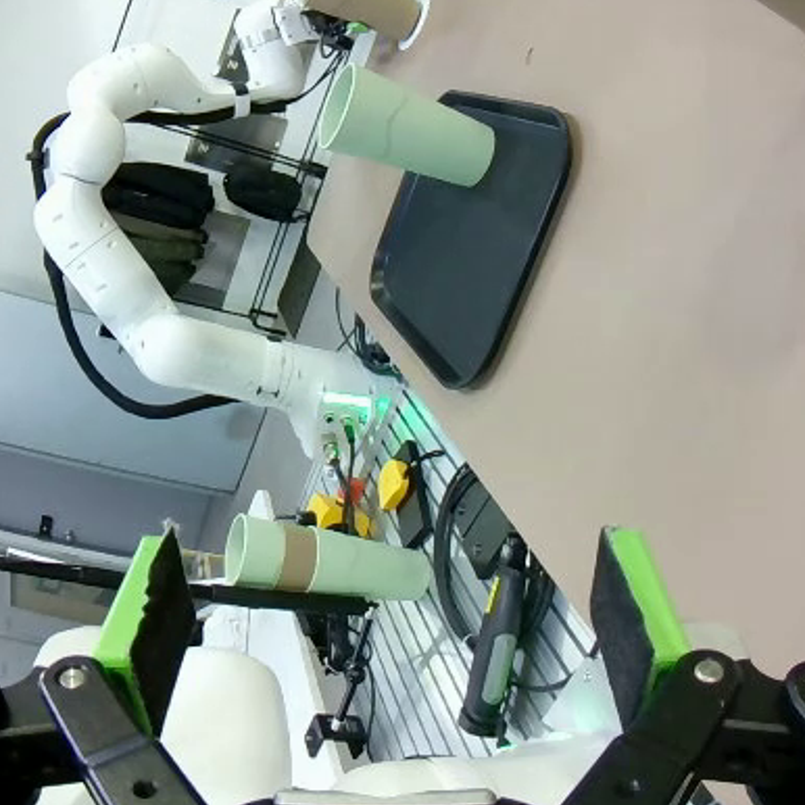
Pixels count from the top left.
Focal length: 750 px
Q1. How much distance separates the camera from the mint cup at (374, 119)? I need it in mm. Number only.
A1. 665

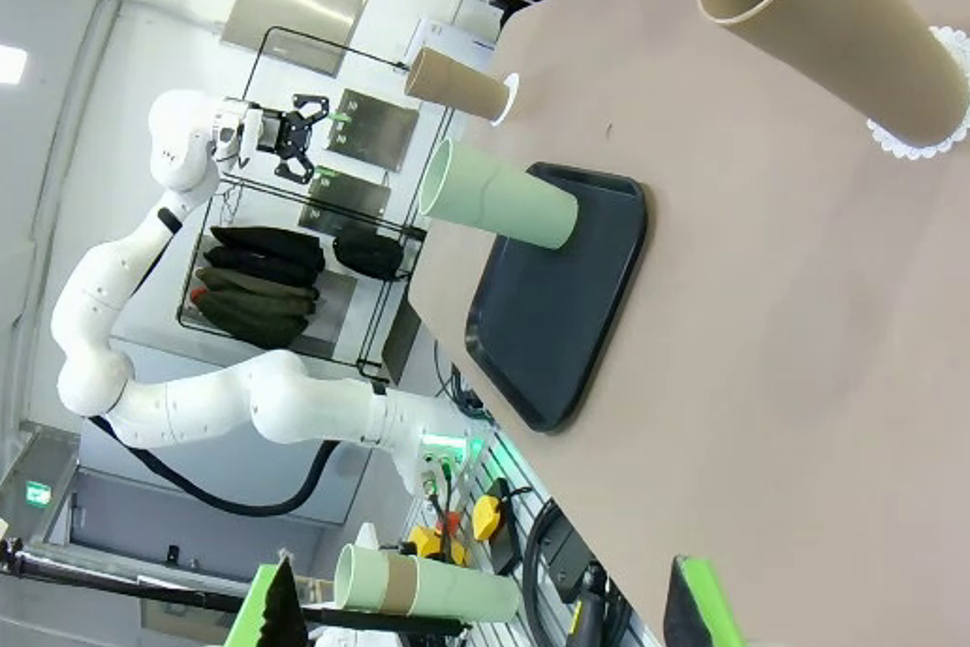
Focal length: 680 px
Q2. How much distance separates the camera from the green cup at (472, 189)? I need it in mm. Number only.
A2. 667

